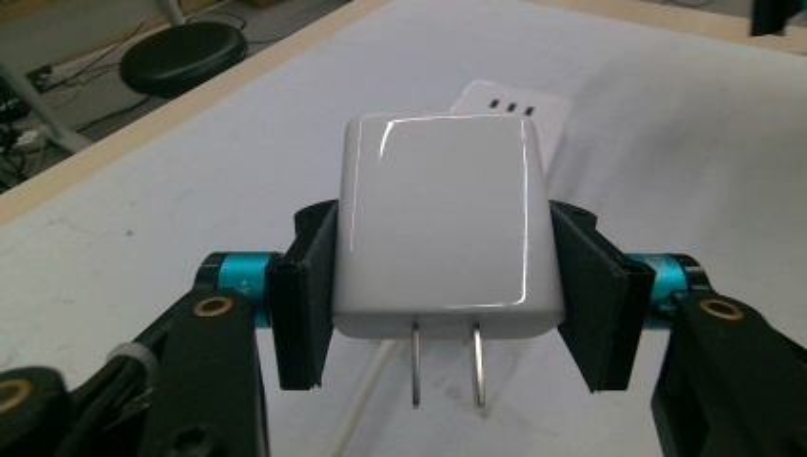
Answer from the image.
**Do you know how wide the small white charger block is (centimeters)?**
4.9

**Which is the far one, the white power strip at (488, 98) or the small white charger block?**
white power strip

